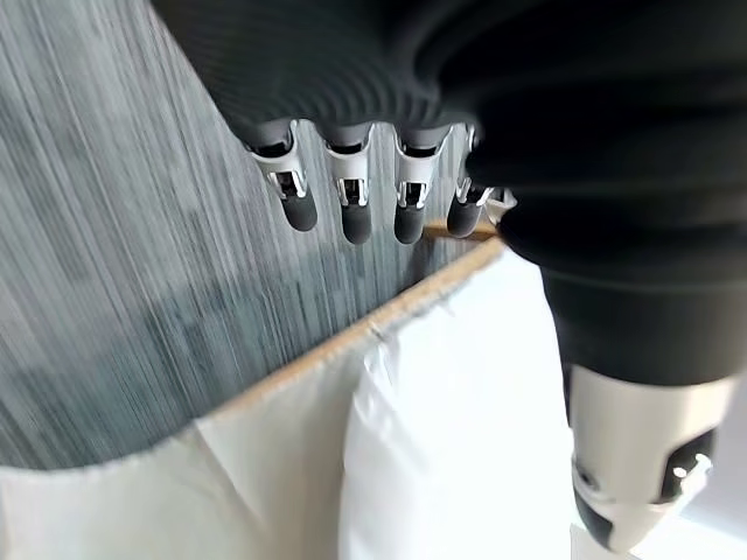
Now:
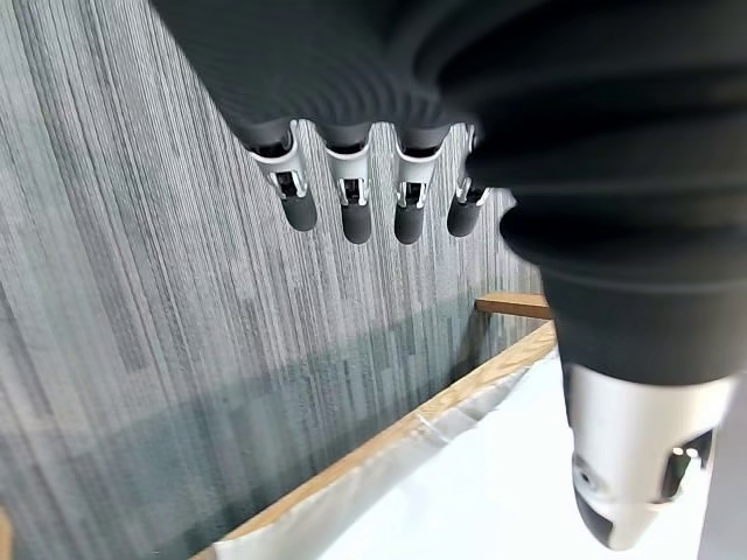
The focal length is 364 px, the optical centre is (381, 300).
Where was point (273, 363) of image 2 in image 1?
[224, 279]
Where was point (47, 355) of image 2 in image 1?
out of view
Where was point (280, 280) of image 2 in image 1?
[225, 192]
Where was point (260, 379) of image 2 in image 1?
[212, 296]
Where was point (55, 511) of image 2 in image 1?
[10, 424]
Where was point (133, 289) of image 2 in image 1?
[66, 195]
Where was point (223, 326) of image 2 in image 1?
[169, 239]
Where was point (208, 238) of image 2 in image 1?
[144, 141]
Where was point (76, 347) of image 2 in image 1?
[9, 256]
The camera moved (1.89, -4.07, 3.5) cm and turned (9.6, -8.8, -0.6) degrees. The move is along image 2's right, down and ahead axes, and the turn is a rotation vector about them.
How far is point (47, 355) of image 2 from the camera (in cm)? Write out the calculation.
Match in image 1: out of view, so can't triangulate
Depth by eye ≈ 48.7 cm
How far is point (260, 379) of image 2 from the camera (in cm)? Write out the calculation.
Match in image 1: (212, 296)
Lens distortion: small
Corrected for the turn = (212, 296) rotated by (-9.6, 8.8, 0.6) degrees = (274, 355)
Parallax in y = 355 − 379 = -24 px
Pixels from centre = 355 − 300 = 55 px
Depth = (focal length × move down − pixels from centre × move ahead) ÷ parallax = (364 × (-4.07) − 55 × 3.5) ÷ (-24) = (-1481.48 − 192.5) ÷ (-24) = -1673.98 ÷ (-24) = 69.7 cm
